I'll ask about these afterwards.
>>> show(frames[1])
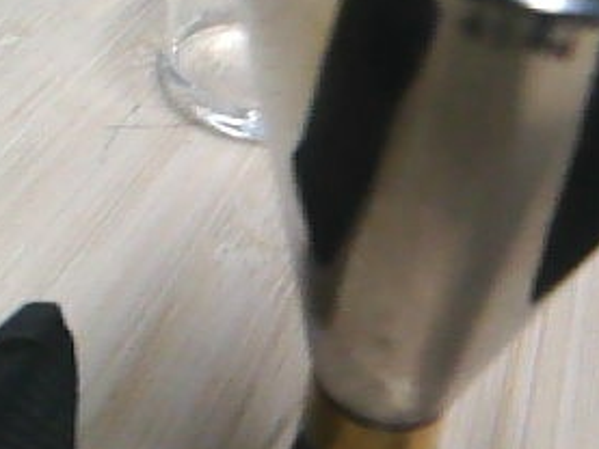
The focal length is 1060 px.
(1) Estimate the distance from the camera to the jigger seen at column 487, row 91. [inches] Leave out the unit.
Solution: 2.7
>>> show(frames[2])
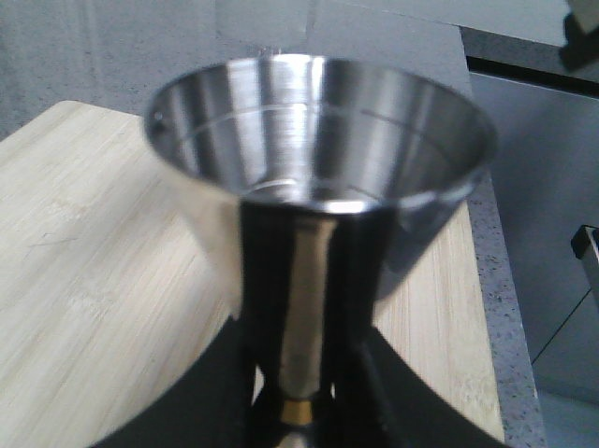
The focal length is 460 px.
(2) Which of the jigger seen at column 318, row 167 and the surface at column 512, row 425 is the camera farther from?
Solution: surface at column 512, row 425
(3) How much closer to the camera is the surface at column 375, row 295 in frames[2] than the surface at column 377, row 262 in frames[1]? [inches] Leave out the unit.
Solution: 0.8
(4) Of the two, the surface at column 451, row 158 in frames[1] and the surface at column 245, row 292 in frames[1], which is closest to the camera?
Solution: surface at column 451, row 158 in frames[1]
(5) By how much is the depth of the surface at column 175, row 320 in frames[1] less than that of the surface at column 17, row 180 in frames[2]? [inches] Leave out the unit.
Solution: 2.3
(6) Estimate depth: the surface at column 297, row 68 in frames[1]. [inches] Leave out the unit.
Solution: 3.0
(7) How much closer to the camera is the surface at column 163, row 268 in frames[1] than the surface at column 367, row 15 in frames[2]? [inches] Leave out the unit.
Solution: 18.2
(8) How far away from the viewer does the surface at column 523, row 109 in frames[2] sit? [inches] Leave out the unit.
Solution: 29.0
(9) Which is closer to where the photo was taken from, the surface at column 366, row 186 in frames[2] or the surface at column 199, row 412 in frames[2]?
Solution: surface at column 199, row 412 in frames[2]
